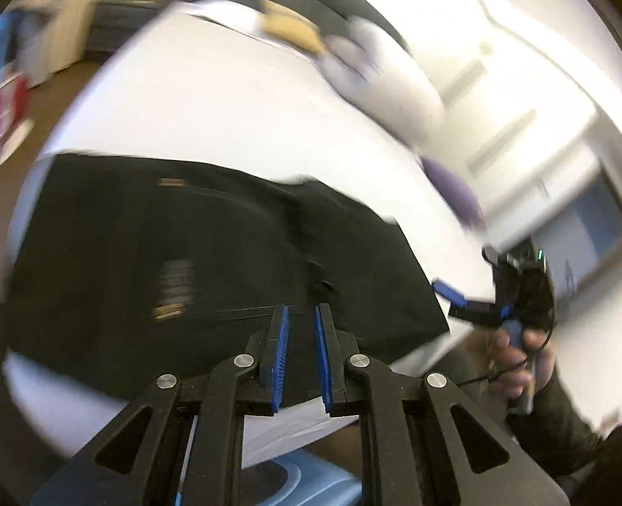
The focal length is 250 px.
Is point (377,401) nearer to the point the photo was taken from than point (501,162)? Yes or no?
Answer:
yes
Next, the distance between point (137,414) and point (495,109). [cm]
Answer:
~317.4 cm
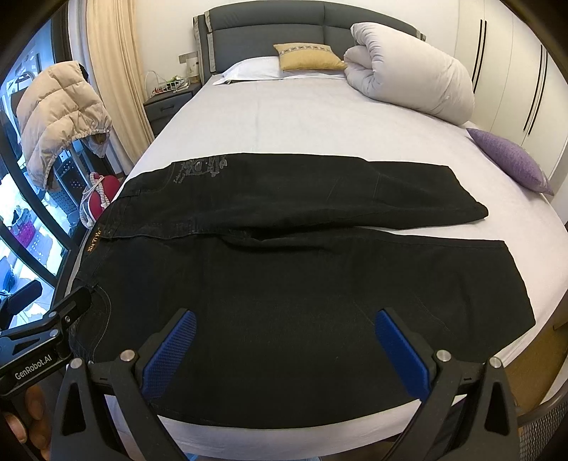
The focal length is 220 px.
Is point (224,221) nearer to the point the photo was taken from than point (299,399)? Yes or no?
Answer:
no
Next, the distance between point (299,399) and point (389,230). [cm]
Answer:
~27.5 cm
